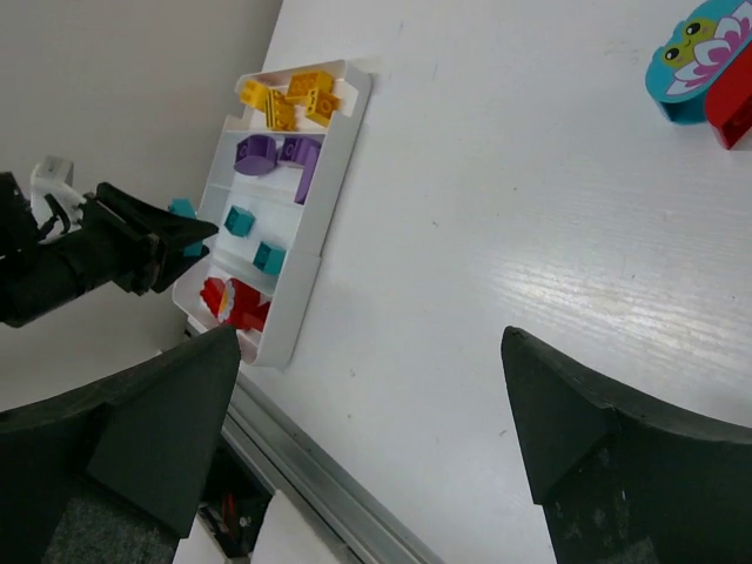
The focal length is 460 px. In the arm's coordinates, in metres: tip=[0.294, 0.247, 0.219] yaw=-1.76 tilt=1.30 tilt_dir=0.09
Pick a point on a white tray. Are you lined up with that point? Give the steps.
White tray: pixel (280, 223)
Spot straight below the gripper: (604, 380)
Offset right in the picture ≈ -0.353 m
Offset up in the picture ≈ 0.211 m
Picture right, in the arm's axes = (cos(yaw), sin(yaw)) = (cos(-1.76), sin(-1.76)) = (-0.188, -0.982)
Picture up, in the arm's axes = (-sin(yaw), cos(yaw)) = (0.982, -0.188)
Move = offset right × picture right + offset up × picture up = -0.353 × (-0.188, -0.982) + 0.211 × (0.982, -0.188) = (0.274, 0.307) m
New position = tip + move = (0.294, 0.247) + (0.274, 0.307) = (0.568, 0.554) m
Distance to move = √(0.274² + 0.307²) = 0.411 m
Lined up (within 0.02 m)? 0.411 ≥ 0.02, so no
